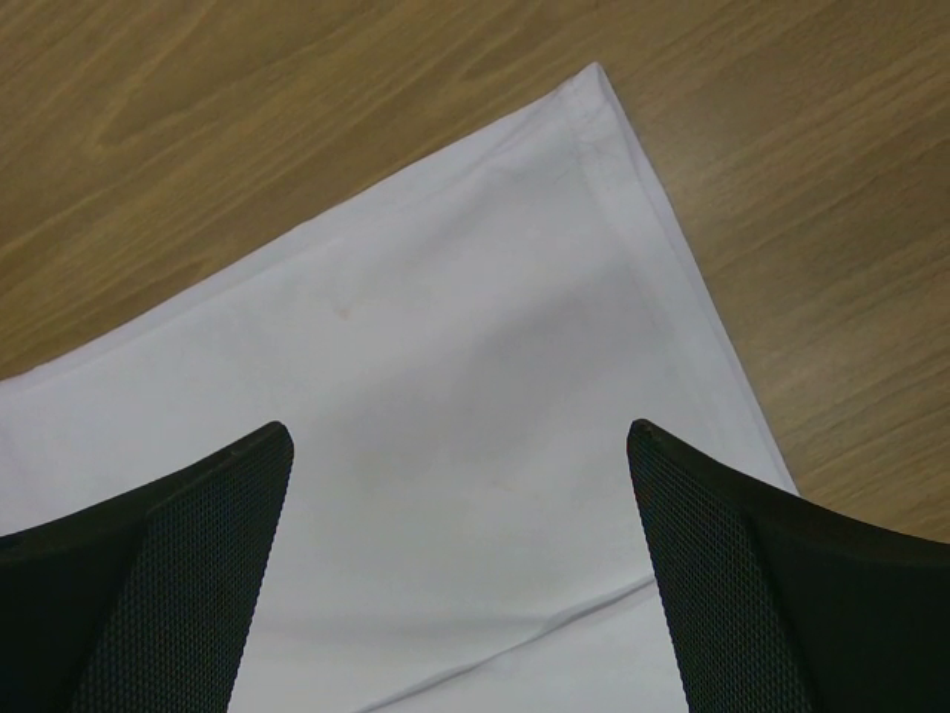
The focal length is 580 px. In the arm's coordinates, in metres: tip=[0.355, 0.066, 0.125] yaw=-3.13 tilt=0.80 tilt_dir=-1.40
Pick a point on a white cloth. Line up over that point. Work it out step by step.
White cloth: at (460, 337)
Going straight down, the gripper lands at: (504, 382)
Offset right in the picture ~ -0.019 m
Offset up in the picture ~ 0.019 m
Picture right, in the arm's axes = (cos(yaw), sin(yaw)) = (cos(-3.13), sin(-3.13)) = (-1.000, -0.012)
Picture up, in the arm's axes = (-sin(yaw), cos(yaw)) = (0.012, -1.000)
Move = offset right * picture right + offset up * picture up = -0.019 * (-1.000, -0.012) + 0.019 * (0.012, -1.000) = (0.019, -0.019) m
Goal = tip + move = (0.355, 0.066) + (0.019, -0.019) = (0.374, 0.047) m
Length of the move = sqrt(0.019**2 + (-0.019)**2) = 0.027 m
Lined up before the move (within 0.02 m)? 0.027 >= 0.02, so no
